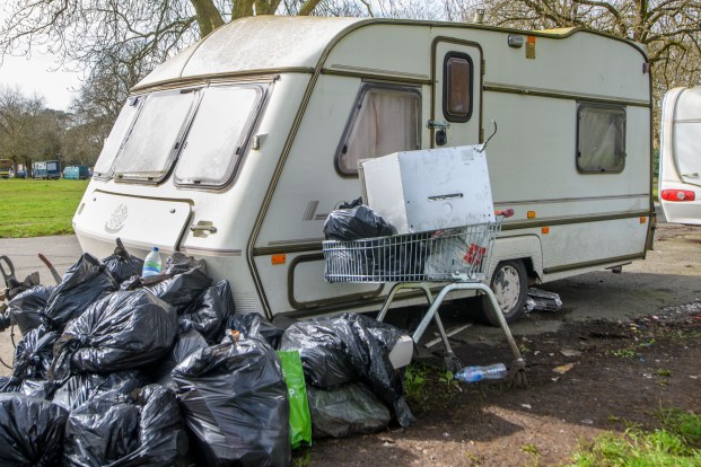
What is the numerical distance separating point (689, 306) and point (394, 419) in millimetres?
5034

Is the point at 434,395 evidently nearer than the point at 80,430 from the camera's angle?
No

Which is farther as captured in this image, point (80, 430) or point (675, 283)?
point (675, 283)

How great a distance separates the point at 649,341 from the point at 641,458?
2771 mm

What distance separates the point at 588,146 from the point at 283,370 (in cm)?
471

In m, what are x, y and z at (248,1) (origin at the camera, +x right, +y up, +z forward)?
(-1.96, 4.48, 12.92)

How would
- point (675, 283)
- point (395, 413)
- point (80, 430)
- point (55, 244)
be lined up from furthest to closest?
point (55, 244), point (675, 283), point (395, 413), point (80, 430)

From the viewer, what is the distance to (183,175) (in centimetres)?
472

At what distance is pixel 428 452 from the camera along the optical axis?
369cm

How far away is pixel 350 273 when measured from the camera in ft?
14.7

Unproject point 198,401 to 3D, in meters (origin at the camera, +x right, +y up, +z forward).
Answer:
(-0.73, -0.80, 3.30)

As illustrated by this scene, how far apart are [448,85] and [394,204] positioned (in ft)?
5.44

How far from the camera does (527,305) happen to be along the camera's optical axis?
281 inches

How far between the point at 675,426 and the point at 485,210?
160 centimetres

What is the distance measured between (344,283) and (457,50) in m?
2.24

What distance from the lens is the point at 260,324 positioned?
4141 mm

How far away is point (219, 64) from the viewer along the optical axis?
507 centimetres

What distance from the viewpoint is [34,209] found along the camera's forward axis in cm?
2112

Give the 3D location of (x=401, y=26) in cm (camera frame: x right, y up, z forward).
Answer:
(39, 160, 529)

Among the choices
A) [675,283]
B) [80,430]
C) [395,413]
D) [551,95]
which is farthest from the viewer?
[675,283]

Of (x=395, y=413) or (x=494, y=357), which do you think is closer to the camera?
(x=395, y=413)

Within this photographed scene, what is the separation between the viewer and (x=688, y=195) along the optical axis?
12.5 meters

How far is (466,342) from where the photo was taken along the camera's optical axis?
5.97 m
